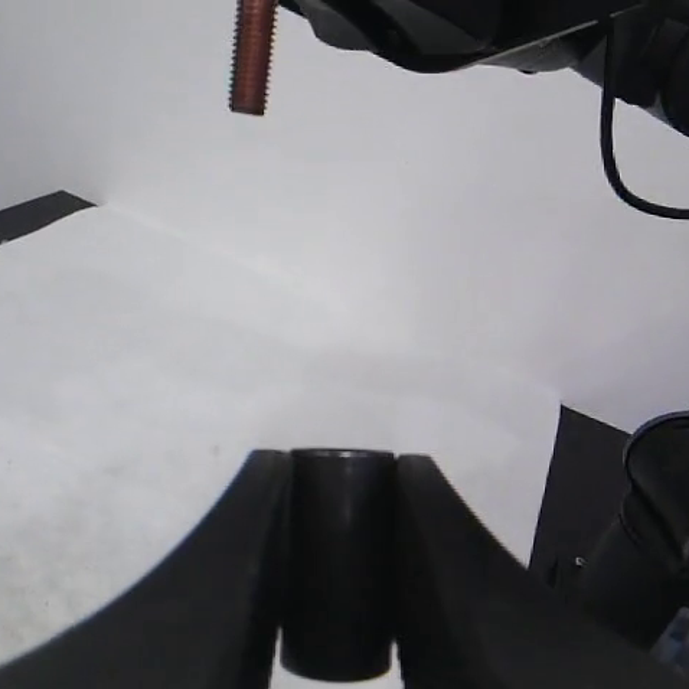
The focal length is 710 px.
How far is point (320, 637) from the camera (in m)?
0.100
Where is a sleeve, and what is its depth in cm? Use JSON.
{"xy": [335, 578], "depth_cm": 10.2}
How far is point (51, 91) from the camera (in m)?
0.839
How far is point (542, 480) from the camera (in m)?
0.623
